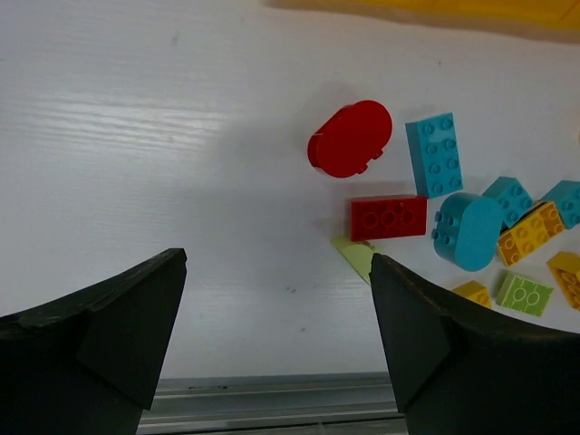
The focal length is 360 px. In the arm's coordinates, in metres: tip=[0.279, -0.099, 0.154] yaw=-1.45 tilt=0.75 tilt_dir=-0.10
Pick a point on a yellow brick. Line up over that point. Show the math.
Yellow brick: at (472, 290)
Where the gripper would land: (249, 215)
Error right in the image ≈ 0.201 m
Error up in the image ≈ -0.072 m
Image right, in the arm's axes = (cos(yaw), sin(yaw)) = (cos(-1.45), sin(-1.45)) = (0.121, -0.993)
Image up, in the arm's axes = (-sin(yaw), cos(yaw)) = (0.993, 0.121)
Move = error right · image right + error up · image up = 0.201 · (0.121, -0.993) + (-0.072) · (0.993, 0.121) = (-0.047, -0.208) m
Goal = tip + move = (0.279, -0.099) + (-0.047, -0.208) = (0.232, -0.307) m
Distance to move = √((-0.047)² + (-0.208)²) = 0.213 m
Lined up before moving (within 0.02 m)? 0.213 ≥ 0.02, so no
